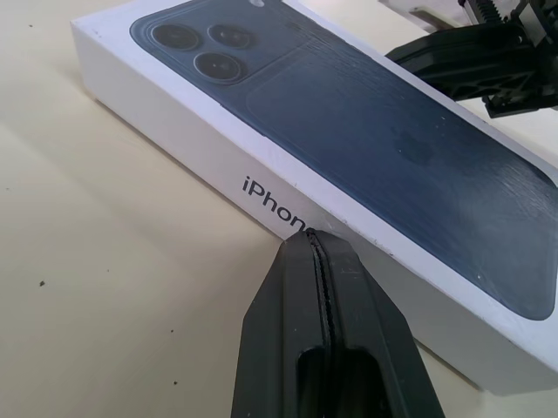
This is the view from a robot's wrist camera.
How far back from the lens is the lettering?
Answer: Approx. 10.1 cm
Give me the range from the camera to the spot at (x=77, y=201).
Answer: Approx. 10.2 cm
